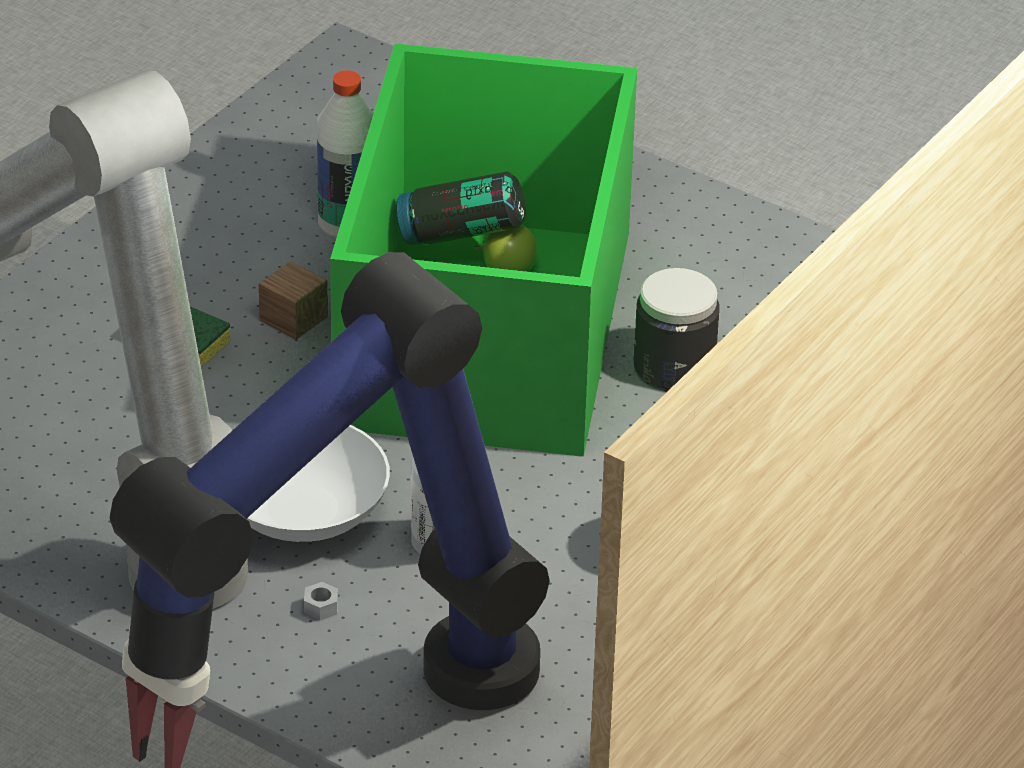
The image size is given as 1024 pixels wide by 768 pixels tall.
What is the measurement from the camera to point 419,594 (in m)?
3.832

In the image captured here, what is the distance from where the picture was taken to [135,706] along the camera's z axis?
3.458 meters

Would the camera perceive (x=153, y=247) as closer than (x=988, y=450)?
Yes

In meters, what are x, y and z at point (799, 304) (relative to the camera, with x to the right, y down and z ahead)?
(0.246, -0.068, 3.361)

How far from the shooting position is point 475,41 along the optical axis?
18.748 ft

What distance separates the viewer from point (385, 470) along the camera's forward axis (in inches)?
153.57

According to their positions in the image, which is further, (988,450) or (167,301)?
(988,450)

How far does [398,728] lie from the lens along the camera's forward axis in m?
3.688

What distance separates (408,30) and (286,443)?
246.9cm

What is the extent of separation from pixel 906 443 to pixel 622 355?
1.604 ft

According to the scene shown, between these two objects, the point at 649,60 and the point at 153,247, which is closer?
the point at 153,247

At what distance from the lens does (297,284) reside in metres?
4.122

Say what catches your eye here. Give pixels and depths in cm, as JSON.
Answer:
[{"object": "nut", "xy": [319, 595], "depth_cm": 381.7}, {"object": "bottle", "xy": [340, 147], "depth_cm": 419.3}]

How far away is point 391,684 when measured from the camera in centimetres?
373.3

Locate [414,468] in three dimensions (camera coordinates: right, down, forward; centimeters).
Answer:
(-9.5, 8.2, 382.1)

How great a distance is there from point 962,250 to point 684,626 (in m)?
0.485

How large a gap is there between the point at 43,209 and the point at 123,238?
0.270ft

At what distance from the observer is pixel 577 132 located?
419.6 centimetres
